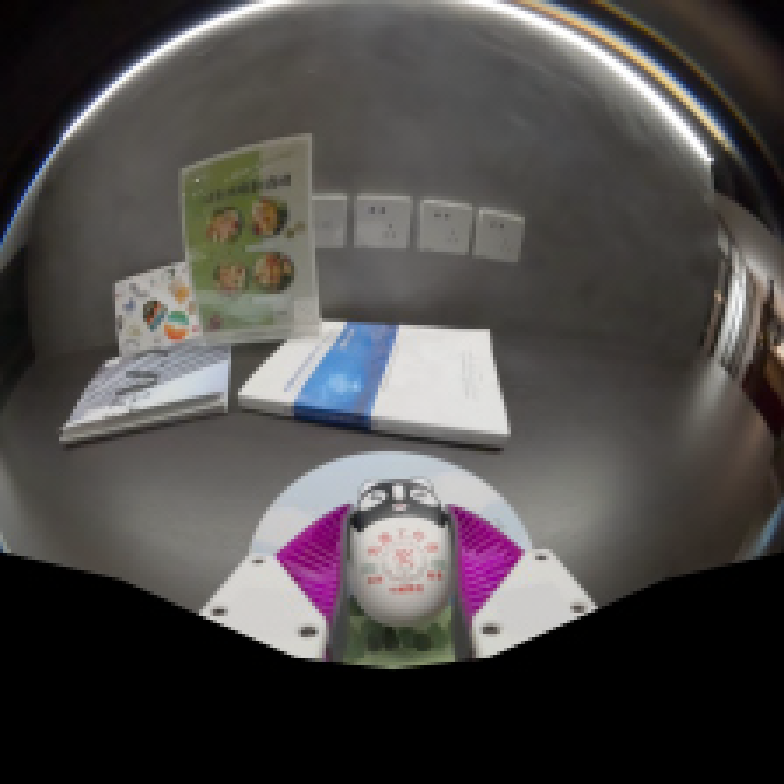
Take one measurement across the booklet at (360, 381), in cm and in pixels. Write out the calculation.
True span ≈ 30.0 cm
Endpoints: (254, 375), (499, 389)
Span in pixels = sqrt((499 - 254)^2 + (389 - 375)^2) = 245 px
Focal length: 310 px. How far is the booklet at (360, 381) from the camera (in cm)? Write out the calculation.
Distance = focal length * true span / span in pixels = 310 * 30.0 / 245 = 38.0 cm
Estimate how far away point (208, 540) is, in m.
0.190
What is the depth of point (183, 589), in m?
0.147
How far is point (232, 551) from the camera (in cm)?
18.8
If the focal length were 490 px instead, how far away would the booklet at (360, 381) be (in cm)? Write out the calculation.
Distance = focal length * true span / span in pixels = 490 * 30.0 / 245 = 60.0 cm
